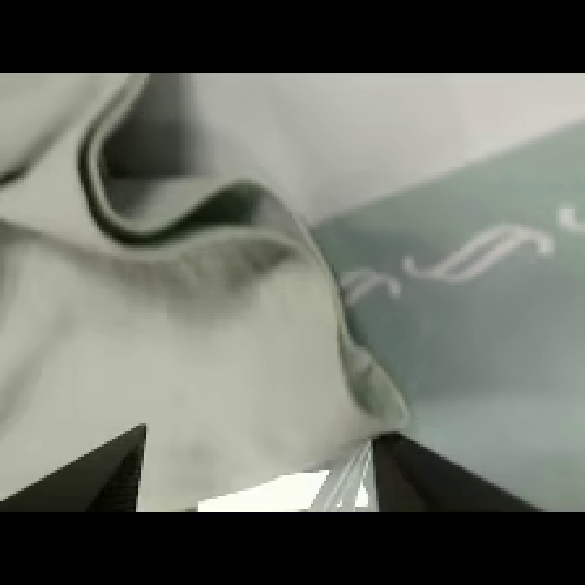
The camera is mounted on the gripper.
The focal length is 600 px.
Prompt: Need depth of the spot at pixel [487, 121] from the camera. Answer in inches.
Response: 5.3 inches.

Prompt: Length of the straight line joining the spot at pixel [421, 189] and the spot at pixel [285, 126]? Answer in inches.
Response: 1.5 inches.

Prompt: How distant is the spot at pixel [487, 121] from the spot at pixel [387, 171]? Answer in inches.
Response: 1.0 inches.

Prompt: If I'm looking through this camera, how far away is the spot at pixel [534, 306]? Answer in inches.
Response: 5.9 inches.

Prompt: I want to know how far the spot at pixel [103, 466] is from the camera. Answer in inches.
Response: 6.2 inches.

